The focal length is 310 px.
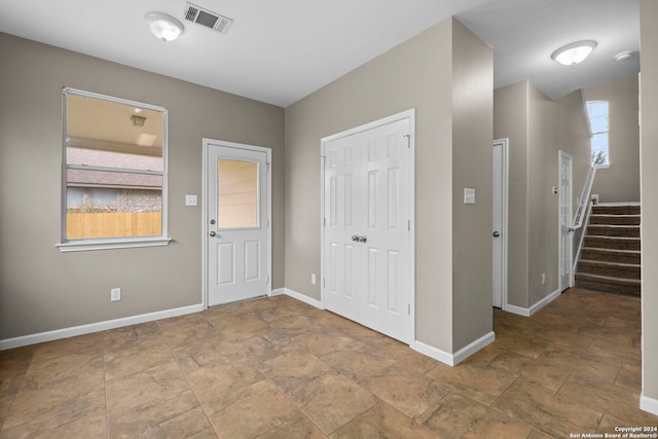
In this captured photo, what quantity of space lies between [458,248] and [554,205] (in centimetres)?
266

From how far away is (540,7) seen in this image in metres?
2.30

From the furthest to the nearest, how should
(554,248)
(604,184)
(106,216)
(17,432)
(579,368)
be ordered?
(604,184) → (554,248) → (106,216) → (579,368) → (17,432)

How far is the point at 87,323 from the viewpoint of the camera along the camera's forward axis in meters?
3.06

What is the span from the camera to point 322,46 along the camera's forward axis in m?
2.89

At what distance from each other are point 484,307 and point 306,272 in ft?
7.16

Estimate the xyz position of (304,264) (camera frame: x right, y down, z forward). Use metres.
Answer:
(-0.33, 0.62, 4.18)

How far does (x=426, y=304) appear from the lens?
2.65 metres

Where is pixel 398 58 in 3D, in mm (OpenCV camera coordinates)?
(644, -1497, 2846)

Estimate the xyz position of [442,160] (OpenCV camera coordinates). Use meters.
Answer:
(0.92, -0.48, 2.50)

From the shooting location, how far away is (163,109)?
348 cm

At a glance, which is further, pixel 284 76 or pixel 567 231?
pixel 567 231

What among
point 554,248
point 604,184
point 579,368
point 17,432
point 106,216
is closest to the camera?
point 17,432

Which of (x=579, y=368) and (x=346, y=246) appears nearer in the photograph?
(x=579, y=368)

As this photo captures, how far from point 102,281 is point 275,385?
2227 mm

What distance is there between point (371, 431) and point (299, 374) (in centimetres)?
75

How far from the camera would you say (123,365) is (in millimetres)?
2439

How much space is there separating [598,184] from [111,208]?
31.9 feet

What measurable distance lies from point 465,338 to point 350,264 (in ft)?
4.47

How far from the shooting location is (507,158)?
3.69 m

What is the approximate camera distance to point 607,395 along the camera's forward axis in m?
2.02

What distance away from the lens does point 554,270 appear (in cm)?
426

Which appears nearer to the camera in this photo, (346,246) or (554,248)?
(346,246)
